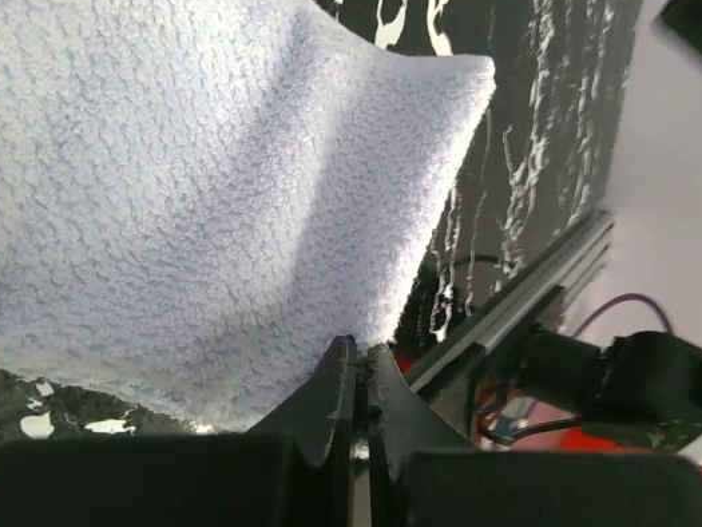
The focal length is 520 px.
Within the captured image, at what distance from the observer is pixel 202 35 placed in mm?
140

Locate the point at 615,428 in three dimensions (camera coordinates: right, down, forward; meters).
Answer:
(0.196, 0.122, 0.372)

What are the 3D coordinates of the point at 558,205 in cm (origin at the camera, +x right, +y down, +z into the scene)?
(18.5, -5.2, 45.9)

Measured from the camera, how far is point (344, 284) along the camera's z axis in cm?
15.0

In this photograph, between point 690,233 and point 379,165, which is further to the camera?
point 690,233

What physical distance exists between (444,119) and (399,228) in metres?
0.038

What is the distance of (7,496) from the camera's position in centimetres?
3.2

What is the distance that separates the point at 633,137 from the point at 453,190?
429 mm

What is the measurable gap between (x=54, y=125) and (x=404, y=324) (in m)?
0.204

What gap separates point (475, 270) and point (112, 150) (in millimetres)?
263

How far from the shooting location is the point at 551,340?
438 millimetres

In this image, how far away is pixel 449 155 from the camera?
0.522 feet

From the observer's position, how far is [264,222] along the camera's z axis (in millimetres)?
153

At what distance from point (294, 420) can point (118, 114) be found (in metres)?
0.092

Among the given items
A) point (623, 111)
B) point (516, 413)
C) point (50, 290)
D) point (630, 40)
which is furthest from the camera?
point (623, 111)

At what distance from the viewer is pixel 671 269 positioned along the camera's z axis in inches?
25.47

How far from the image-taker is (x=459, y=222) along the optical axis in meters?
0.312

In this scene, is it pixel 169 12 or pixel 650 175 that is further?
pixel 650 175

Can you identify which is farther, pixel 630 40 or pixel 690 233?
pixel 690 233

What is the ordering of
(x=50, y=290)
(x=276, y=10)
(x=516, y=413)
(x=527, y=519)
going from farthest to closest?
(x=516, y=413)
(x=276, y=10)
(x=50, y=290)
(x=527, y=519)

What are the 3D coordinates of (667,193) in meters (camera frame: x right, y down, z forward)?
(0.381, -0.084, 0.612)

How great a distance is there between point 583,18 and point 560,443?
37.0 centimetres

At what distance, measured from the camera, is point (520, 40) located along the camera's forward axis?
31.7 cm
